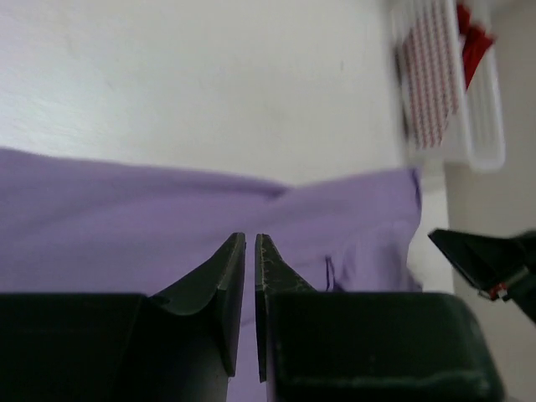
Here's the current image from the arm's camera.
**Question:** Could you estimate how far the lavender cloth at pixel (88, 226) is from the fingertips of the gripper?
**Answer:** ~12.6 cm

